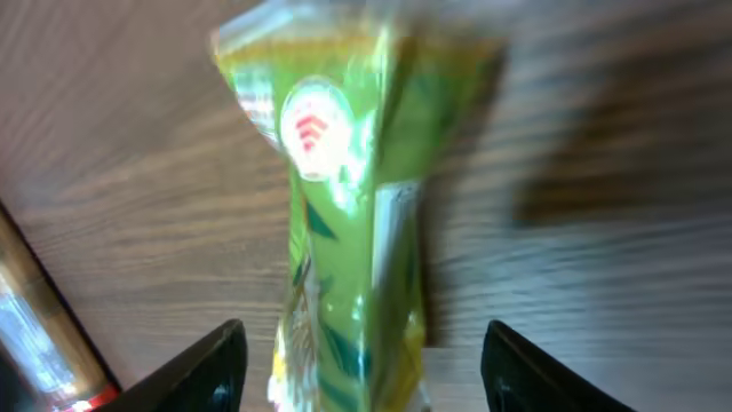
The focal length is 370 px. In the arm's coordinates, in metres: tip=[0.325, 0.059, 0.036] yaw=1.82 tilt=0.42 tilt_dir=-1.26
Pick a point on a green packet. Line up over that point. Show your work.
Green packet: at (342, 229)
Going straight down, the gripper lands at: (373, 321)
Offset right in the image ≈ -0.009 m
Offset up in the image ≈ 0.026 m
Image right, in the arm's axes = (cos(yaw), sin(yaw)) = (cos(1.82), sin(1.82)) = (-0.247, 0.969)
Image up, in the arm's axes = (-sin(yaw), cos(yaw)) = (-0.969, -0.247)
Move = offset right × image right + offset up × image up = -0.009 × (-0.247, 0.969) + 0.026 × (-0.969, -0.247) = (-0.023, -0.015) m
Target = tip + move = (0.325, 0.059) + (-0.023, -0.015) = (0.302, 0.044) m
Distance to move = √((-0.023)² + (-0.015)²) = 0.027 m
Lined up before moving (within 0.02 m)? 0.027 ≥ 0.02, so no
